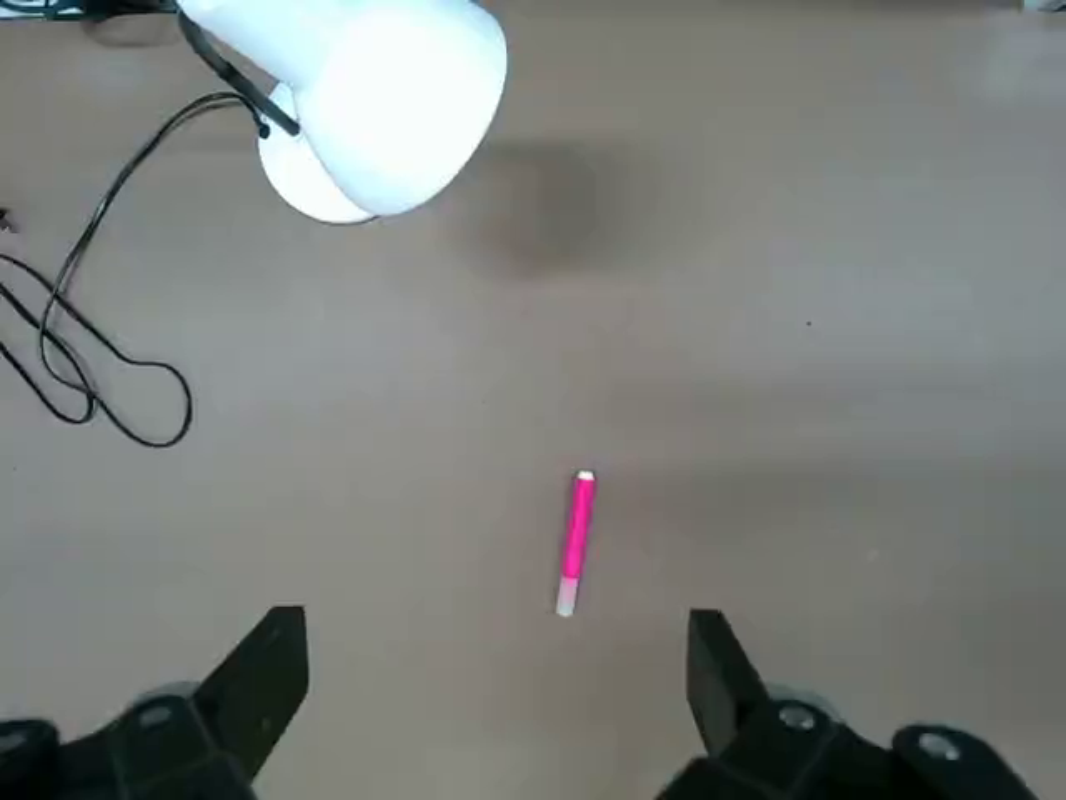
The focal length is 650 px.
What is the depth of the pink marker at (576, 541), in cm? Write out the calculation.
True size ≈ 13.4 cm
Edge pixels: (566, 616), (586, 471)
Size in pixels = √((586 - 566)² + (616 - 471)²) = 146 px
Depth = focal length · true size / size in pixels = 650 · 13.4 / 146 = 59.7 cm
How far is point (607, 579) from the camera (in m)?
0.593
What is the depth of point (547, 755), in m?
0.604
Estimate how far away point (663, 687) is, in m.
0.601
